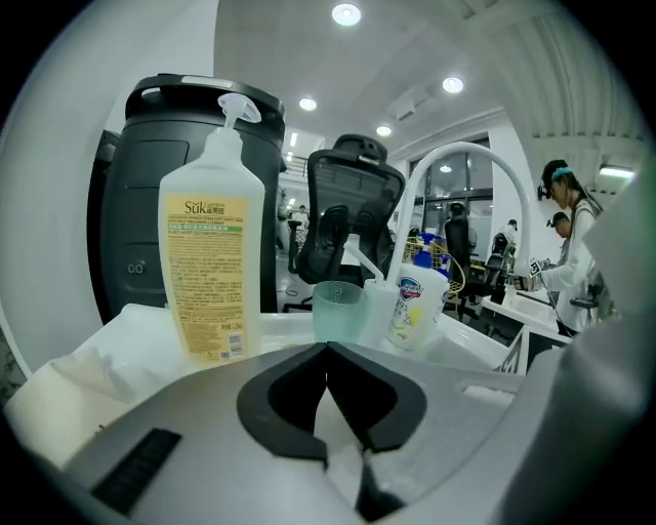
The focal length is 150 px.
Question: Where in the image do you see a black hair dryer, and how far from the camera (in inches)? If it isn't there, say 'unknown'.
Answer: unknown

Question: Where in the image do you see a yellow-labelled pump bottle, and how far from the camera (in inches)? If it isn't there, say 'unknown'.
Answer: (213,256), 5 in

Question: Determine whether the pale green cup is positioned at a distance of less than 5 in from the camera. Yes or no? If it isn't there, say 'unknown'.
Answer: No.

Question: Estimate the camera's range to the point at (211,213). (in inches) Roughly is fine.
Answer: 4

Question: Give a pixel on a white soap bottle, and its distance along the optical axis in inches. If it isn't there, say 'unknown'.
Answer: (416,306), 9 in

